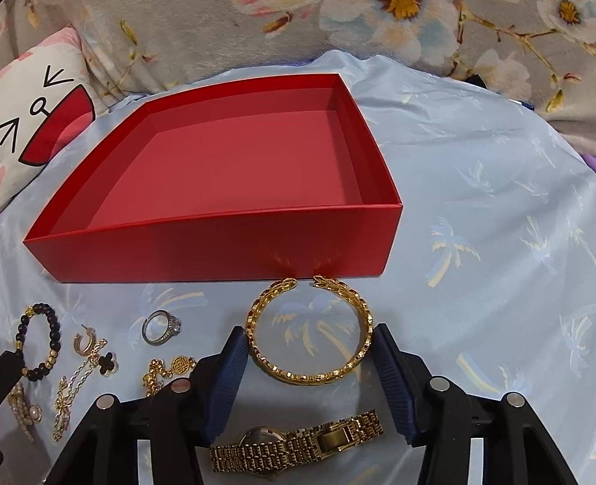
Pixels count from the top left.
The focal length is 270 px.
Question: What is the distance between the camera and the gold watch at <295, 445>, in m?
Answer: 0.084 metres.

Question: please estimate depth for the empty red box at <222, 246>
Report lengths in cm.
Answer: 12.6 centimetres.

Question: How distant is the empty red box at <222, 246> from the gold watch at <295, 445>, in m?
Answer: 0.094 metres.

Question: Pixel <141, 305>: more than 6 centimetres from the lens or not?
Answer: Yes.

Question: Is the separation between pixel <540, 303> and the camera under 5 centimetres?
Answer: No.

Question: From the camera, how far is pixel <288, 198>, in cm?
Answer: 19.1 centimetres.

